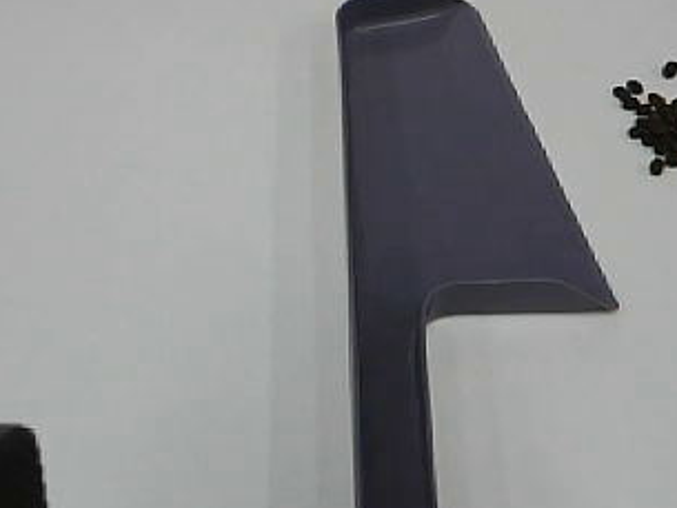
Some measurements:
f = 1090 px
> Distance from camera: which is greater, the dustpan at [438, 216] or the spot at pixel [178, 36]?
The spot at pixel [178, 36] lies farther out.
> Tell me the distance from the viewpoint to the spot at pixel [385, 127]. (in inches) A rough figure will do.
Looks like 20 in.
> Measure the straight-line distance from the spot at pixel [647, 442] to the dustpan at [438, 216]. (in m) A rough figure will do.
Roughly 0.14 m in a straight line.
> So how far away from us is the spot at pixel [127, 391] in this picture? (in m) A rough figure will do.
Roughly 0.42 m.
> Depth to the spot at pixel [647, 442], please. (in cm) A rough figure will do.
41 cm from the camera.
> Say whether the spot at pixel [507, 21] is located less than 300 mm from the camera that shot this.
no
